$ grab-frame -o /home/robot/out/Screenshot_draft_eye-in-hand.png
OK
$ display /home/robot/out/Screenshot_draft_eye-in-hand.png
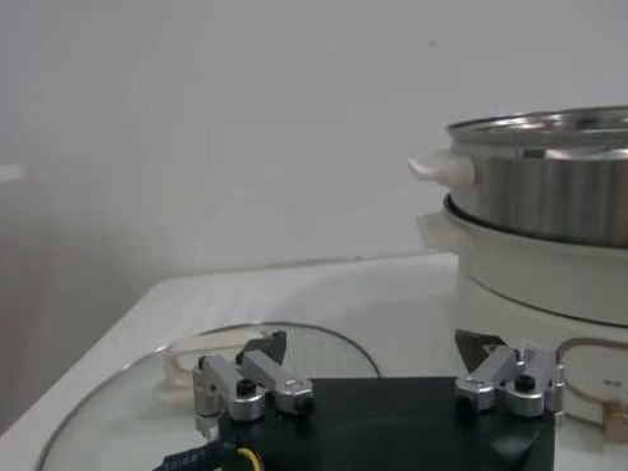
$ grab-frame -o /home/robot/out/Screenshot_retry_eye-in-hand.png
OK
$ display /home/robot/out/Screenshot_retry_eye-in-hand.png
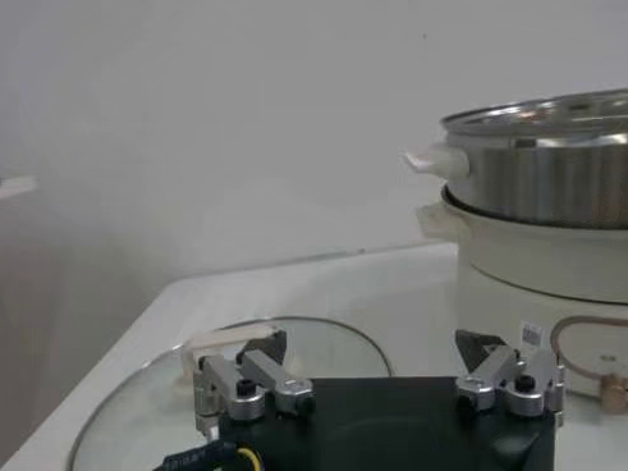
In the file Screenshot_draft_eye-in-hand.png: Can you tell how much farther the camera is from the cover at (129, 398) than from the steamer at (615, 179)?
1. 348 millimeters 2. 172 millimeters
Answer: 2
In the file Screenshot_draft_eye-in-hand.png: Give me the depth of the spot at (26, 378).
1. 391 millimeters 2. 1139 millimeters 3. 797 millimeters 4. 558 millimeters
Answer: 3
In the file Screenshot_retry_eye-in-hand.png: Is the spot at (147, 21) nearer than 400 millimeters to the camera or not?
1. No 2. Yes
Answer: 1
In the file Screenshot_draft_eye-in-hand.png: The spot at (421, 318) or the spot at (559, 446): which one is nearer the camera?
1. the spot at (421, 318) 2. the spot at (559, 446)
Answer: 2
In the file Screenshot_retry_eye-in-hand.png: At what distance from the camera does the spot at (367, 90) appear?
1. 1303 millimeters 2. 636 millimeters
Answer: 2
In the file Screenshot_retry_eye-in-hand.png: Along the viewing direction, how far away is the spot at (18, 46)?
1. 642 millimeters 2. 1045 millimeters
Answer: 1
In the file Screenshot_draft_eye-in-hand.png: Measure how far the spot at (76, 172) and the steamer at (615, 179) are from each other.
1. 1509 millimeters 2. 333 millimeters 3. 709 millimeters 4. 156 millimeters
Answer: 3
